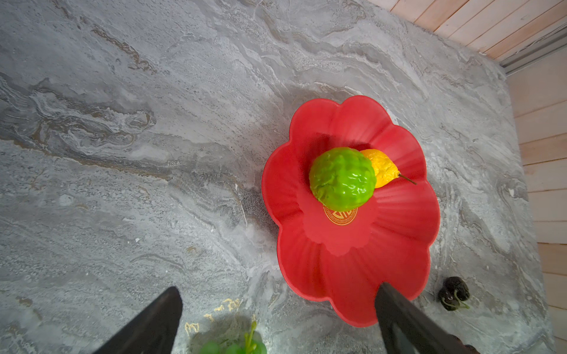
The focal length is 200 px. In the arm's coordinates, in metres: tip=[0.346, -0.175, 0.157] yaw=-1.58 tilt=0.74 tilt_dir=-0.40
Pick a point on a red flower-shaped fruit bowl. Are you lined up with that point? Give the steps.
Red flower-shaped fruit bowl: at (341, 252)
Going straight down, the gripper lands at: (234, 257)
Offset right in the image ≈ 0.144 m
Offset up in the image ≈ -0.002 m
Image right, in the arm's axes = (cos(yaw), sin(yaw)) = (cos(-1.58), sin(-1.58)) = (-0.009, -1.000)
Image up, in the arm's axes = (-sin(yaw), cos(yaw)) = (1.000, -0.009)
Move = offset right × image right + offset up × image up = 0.144 × (-0.009, -1.000) + (-0.002) × (1.000, -0.009) = (-0.003, -0.144) m
Target = tip + move = (0.346, -0.175) + (-0.003, -0.144) = (0.343, -0.319) m
Length of the move = √((-0.003)² + (-0.144)²) = 0.144 m
Lined up (within 0.02 m)? 0.144 ≥ 0.02, so no
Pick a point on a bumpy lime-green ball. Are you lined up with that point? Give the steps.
Bumpy lime-green ball: at (341, 172)
Going straight down, the gripper lands at: (234, 257)
Offset right in the image ≈ 0.101 m
Offset up in the image ≈ 0.084 m
Image right, in the arm's axes = (cos(yaw), sin(yaw)) = (cos(-1.58), sin(-1.58)) = (-0.009, -1.000)
Image up, in the arm's axes = (-sin(yaw), cos(yaw)) = (1.000, -0.009)
Move = offset right × image right + offset up × image up = 0.101 × (-0.009, -1.000) + 0.084 × (1.000, -0.009) = (0.083, -0.102) m
Target = tip + move = (0.346, -0.175) + (0.083, -0.102) = (0.429, -0.277) m
Length of the move = √(0.083² + (-0.102)²) = 0.132 m
Lined up (within 0.02 m)? 0.132 ≥ 0.02, so no
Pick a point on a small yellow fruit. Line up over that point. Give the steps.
Small yellow fruit: at (387, 171)
Going straight down, the gripper lands at: (234, 257)
Offset right in the image ≈ 0.178 m
Offset up in the image ≈ 0.094 m
Image right, in the arm's axes = (cos(yaw), sin(yaw)) = (cos(-1.58), sin(-1.58)) = (-0.009, -1.000)
Image up, in the arm's axes = (-sin(yaw), cos(yaw)) = (1.000, -0.009)
Move = offset right × image right + offset up × image up = 0.178 × (-0.009, -1.000) + 0.094 × (1.000, -0.009) = (0.092, -0.179) m
Target = tip + move = (0.346, -0.175) + (0.092, -0.179) = (0.438, -0.354) m
Length of the move = √(0.092² + (-0.179)²) = 0.201 m
Lined up before the move (within 0.02 m)? 0.201 ≥ 0.02, so no
